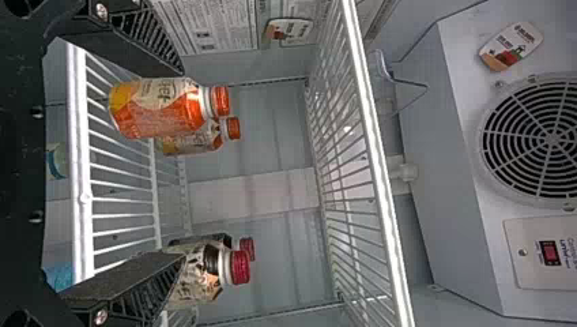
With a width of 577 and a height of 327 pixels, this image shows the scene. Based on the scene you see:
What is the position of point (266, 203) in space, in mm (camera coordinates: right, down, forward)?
(-56, 85, 608)

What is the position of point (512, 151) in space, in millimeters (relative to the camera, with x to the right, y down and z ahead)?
(311, -14, 415)

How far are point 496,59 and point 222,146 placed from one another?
0.505 meters

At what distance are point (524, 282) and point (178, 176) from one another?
23.50 inches

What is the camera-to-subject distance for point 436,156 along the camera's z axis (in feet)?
1.739

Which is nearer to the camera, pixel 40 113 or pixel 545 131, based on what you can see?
pixel 40 113

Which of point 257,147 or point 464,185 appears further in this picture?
point 257,147

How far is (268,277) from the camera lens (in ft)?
1.995

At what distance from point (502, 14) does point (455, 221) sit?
335mm

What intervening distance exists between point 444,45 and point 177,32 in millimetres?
413

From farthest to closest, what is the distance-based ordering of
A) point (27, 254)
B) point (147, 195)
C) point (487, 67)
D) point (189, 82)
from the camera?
point (147, 195) > point (487, 67) > point (189, 82) > point (27, 254)

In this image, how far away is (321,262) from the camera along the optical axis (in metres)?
0.618

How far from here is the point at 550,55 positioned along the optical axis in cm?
42.7

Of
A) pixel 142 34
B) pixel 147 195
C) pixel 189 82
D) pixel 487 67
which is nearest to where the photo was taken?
pixel 142 34

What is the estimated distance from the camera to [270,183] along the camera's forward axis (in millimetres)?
615

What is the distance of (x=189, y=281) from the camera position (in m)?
0.310

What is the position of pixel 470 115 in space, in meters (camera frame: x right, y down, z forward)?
(0.272, -0.072, 0.452)

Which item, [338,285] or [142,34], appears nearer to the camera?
[142,34]

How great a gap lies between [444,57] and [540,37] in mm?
124

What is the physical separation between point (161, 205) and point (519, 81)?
0.629m

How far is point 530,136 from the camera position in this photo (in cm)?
40.6

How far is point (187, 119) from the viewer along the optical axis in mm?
335

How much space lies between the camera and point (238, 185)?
0.611 meters
